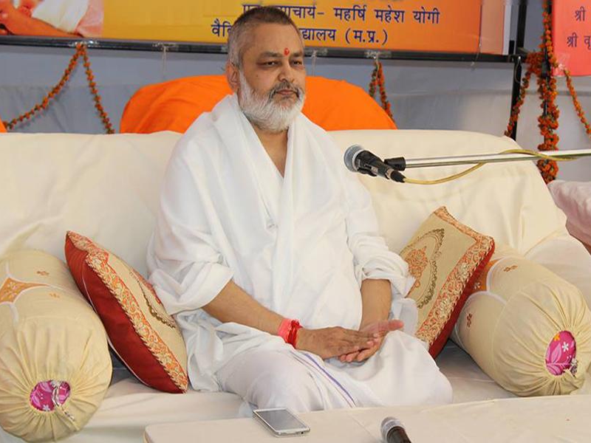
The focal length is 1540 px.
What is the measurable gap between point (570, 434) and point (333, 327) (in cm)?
140

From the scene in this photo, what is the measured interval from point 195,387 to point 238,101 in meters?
1.04

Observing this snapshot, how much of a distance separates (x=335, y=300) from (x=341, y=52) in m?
4.24

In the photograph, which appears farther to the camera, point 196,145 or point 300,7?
point 300,7

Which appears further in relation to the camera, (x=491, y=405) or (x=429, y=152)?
(x=429, y=152)

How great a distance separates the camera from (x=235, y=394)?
4074mm

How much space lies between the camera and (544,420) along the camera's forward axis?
290 centimetres

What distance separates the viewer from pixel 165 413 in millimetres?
3849

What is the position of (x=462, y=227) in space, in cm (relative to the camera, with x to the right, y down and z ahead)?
(52, 2, 474)

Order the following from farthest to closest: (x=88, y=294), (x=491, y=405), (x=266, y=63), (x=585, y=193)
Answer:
(x=585, y=193), (x=266, y=63), (x=88, y=294), (x=491, y=405)

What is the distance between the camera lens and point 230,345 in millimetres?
4177

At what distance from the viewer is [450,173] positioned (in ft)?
17.6

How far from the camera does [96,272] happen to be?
386 centimetres

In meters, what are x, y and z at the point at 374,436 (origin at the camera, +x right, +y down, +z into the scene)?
(0.14, 0.38, 2.73)

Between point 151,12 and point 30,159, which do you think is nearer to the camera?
point 30,159

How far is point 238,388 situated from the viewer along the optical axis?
13.0ft

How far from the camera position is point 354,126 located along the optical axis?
6273 millimetres

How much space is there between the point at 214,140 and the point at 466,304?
0.89m

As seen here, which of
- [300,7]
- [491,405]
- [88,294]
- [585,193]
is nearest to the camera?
[491,405]

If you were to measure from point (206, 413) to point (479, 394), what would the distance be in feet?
2.64

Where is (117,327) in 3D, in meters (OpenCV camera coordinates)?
(-0.45, 0.27, 3.86)

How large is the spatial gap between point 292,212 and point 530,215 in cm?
118

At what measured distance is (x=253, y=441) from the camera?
266 centimetres
